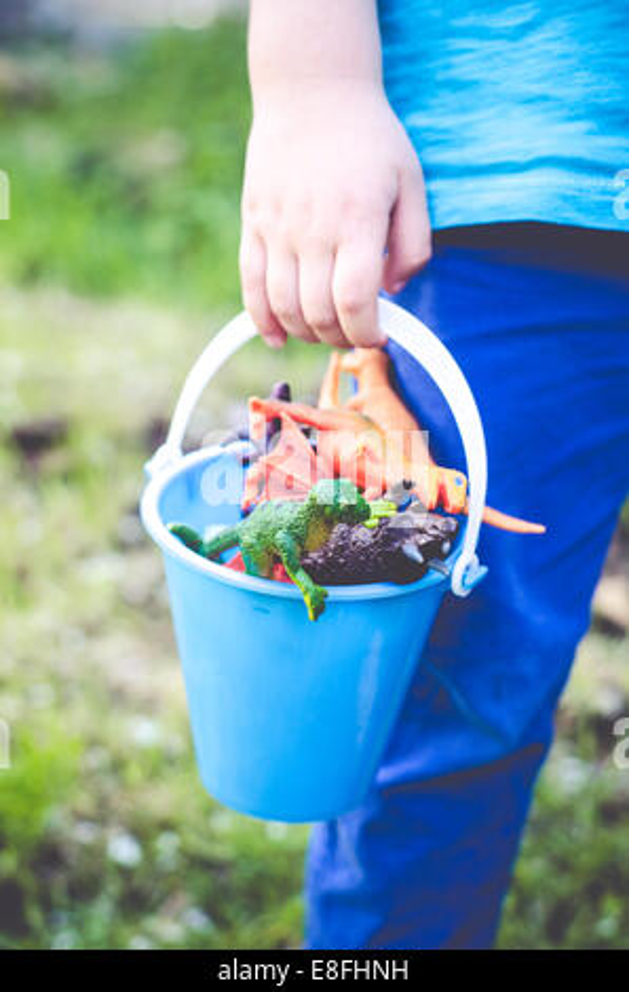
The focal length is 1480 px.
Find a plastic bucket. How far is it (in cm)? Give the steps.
Location: (264, 638)
Endpoints: (277, 815), (383, 300)
Span in the image = sqrt((383 - 277)**2 + (815 - 300)**2) = 526 px
Physical span ~ 22.9 cm
Depth = focal length * physical span / span in the image = 1480 * 22.9 / 526 = 64.4 cm
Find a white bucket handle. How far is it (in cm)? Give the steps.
Location: (425, 355)
Endpoints: (197, 359), (484, 452)
Span in the image = sqrt((484 - 197)**2 + (452 - 359)**2) = 302 px
Physical span ~ 12.2 cm
Depth = focal length * physical span / span in the image = 1480 * 12.2 / 302 = 59.8 cm
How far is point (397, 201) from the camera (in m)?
0.60
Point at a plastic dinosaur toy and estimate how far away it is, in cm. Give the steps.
Location: (357, 444)
Endpoints: (250, 410), (543, 526)
Span in the image = sqrt((543 - 250)**2 + (526 - 410)**2) = 315 px
Physical span ~ 13.6 cm
Depth = focal length * physical span / span in the image = 1480 * 13.6 / 315 = 63.9 cm
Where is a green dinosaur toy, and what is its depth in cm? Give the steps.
Location: (290, 532)
Endpoints: (199, 554), (395, 505)
Span in the image = sqrt((395 - 199)**2 + (554 - 505)**2) = 202 px
Physical span ~ 8.1 cm
Depth = focal length * physical span / span in the image = 1480 * 8.1 / 202 = 59.3 cm
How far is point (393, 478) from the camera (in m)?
0.63
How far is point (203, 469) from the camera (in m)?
0.70
